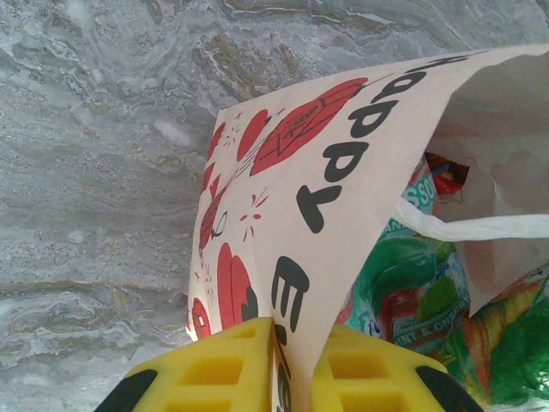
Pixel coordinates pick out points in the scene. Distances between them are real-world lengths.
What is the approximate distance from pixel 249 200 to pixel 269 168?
0.015 meters

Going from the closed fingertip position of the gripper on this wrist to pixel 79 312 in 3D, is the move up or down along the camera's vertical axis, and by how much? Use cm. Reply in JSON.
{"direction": "down", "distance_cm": 5.0}

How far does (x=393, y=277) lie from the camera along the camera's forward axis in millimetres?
155

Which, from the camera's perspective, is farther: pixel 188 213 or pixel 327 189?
pixel 188 213

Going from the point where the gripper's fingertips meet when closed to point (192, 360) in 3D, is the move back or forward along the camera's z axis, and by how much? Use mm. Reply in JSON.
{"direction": "back", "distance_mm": 25}

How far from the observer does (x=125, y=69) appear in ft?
0.884

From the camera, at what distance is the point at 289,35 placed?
33.3 cm

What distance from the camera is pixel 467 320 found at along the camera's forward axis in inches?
6.31

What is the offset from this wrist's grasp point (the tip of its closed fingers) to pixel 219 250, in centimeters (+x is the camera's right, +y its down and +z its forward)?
(-2.8, -1.6, 5.8)

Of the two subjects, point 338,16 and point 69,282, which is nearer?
point 69,282

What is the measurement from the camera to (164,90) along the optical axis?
0.284 m

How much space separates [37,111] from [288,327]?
0.265 m

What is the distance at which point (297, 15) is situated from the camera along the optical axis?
33.5cm

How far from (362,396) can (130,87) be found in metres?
0.285

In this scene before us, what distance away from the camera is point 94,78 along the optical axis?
10.25 inches

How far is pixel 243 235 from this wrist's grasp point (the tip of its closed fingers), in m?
0.042

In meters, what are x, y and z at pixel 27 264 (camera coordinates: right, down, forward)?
(-0.189, 0.044, 0.251)

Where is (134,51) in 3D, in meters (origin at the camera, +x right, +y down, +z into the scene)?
(-0.117, -0.126, 0.271)

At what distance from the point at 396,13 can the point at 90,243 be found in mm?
407

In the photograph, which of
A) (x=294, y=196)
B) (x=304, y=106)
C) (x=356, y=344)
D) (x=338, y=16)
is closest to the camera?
(x=356, y=344)

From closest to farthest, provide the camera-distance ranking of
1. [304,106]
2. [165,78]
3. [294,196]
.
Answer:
[294,196] → [304,106] → [165,78]

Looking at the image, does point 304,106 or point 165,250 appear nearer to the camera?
point 304,106

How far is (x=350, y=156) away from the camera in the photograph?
0.081 metres

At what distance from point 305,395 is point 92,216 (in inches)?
10.12

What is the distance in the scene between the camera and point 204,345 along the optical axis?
2.86 inches

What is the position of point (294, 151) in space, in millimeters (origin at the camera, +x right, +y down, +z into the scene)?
(5, -18, 112)
